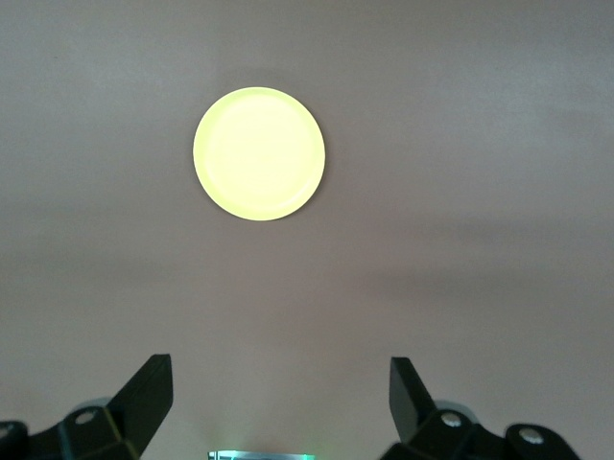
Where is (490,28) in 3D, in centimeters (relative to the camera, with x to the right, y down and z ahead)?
(24.3, -27.3, 49.3)

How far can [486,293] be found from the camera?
59.3 cm

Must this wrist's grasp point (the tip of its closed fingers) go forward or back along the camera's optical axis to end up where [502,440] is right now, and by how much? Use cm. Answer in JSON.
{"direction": "back", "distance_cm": 6.2}

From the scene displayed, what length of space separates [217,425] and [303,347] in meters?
0.225

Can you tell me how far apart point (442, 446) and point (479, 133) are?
52.0 cm

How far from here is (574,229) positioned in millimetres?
565

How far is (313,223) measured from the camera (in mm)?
565

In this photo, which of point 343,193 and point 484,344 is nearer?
point 343,193

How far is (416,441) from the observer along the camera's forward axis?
0.315 ft

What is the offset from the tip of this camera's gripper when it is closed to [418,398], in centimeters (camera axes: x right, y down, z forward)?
(4.5, -0.7, -4.7)

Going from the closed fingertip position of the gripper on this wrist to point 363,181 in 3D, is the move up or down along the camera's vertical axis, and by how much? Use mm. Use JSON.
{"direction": "up", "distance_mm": 133}

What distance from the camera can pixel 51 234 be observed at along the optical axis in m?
0.569

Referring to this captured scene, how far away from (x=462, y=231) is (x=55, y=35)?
0.640m

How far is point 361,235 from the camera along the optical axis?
1.866 feet

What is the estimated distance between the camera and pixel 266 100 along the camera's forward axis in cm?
51.3

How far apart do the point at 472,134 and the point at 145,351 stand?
621 millimetres

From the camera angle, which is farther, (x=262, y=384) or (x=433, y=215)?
(x=262, y=384)

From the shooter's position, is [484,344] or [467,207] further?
[484,344]

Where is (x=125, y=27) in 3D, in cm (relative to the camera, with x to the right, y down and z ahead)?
(-24.8, -27.5, 49.4)

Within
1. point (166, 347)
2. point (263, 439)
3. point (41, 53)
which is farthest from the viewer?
point (263, 439)

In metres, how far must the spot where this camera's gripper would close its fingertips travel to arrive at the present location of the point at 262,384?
0.523

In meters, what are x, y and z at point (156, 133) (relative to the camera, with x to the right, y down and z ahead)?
(-0.219, -0.141, 0.530)

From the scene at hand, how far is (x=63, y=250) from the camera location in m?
0.576

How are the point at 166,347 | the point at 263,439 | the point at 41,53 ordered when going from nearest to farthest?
the point at 41,53
the point at 166,347
the point at 263,439

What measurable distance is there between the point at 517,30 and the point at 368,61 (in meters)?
0.203

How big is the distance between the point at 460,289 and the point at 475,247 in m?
0.072

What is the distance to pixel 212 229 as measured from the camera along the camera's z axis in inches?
22.34
